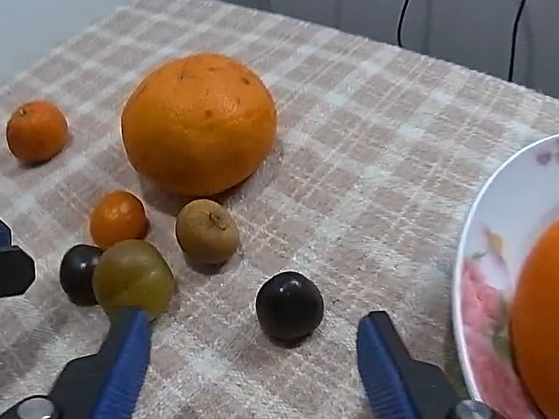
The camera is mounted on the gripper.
The longer of the brown fruit near 208,236 and the orange near 200,115 in real life is the orange.
For the orange near 200,115 versus the brown fruit near 208,236 in the camera frame, the vertical direction is up.
